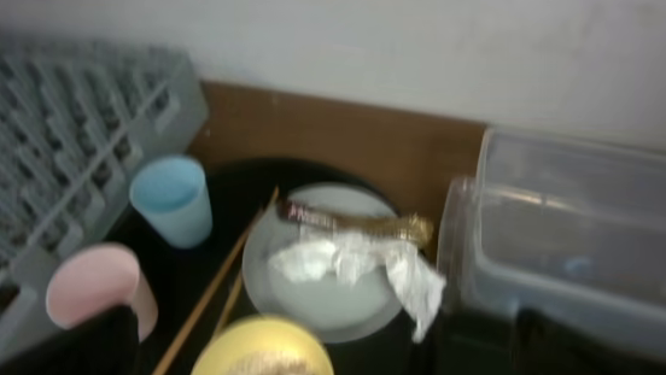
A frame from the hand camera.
Q: up or down in the picture so the gripper points at the bowl at (262,333)
A: It has to go down to point at the bowl at (262,333).
Q: What advance is still needed to bring the fingertips level with the bowl at (262,333)?
A: Looks like 7.7 inches.
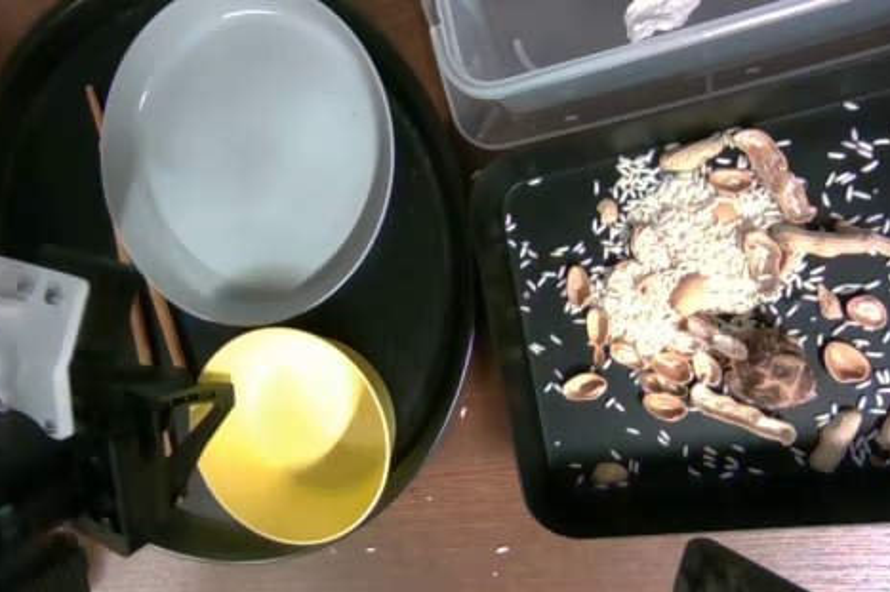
Q: up or down in the picture so the gripper points at the plate at (250,158)
A: It has to go up to point at the plate at (250,158).
Q: What advance is still needed to bring the fingertips level with the round black tray at (397,313)?
A: Looks like 9.9 inches.
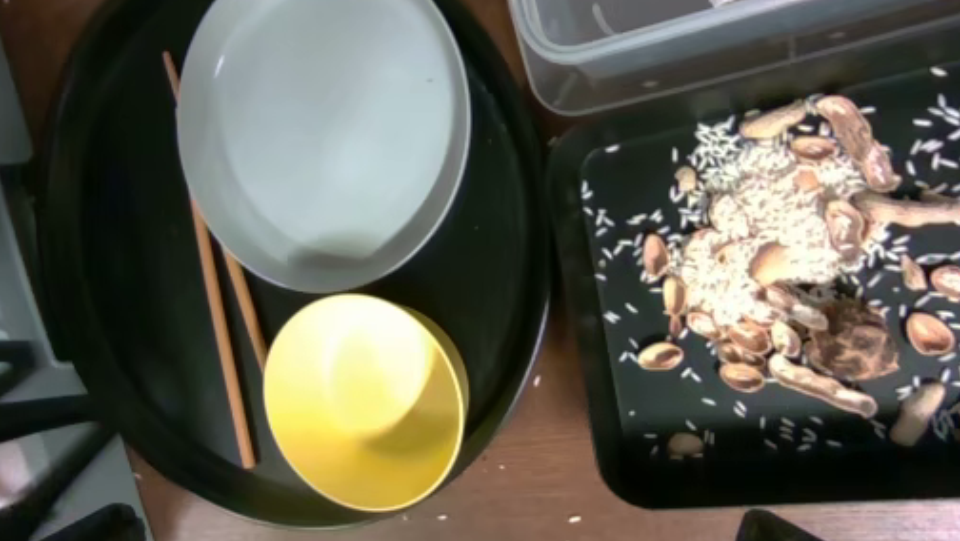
Q: What advance is still needed to bring the fingertips level with the bowl at (366,387)?
A: Looks like 9.9 inches.
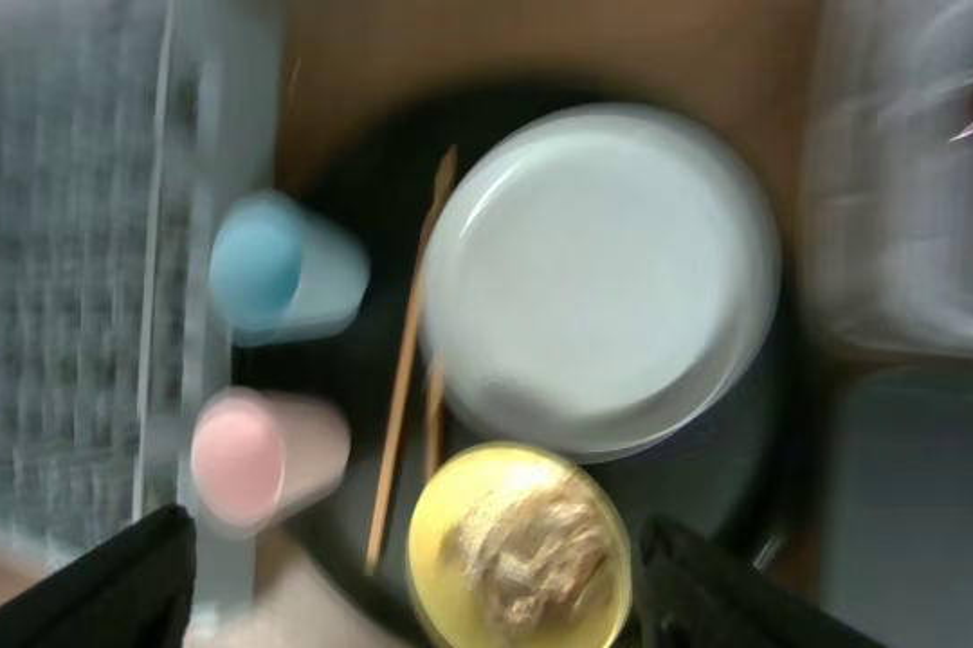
Q: What advance is still needed to bring the fingertips level with the round black tray at (698,479)?
A: Looks like 6.8 inches.
